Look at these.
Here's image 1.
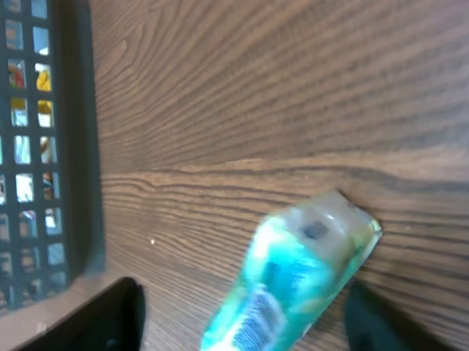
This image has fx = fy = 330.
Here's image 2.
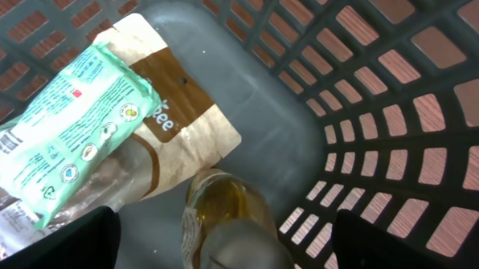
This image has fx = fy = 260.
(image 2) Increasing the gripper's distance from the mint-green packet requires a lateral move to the right.
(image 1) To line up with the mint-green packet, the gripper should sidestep right.
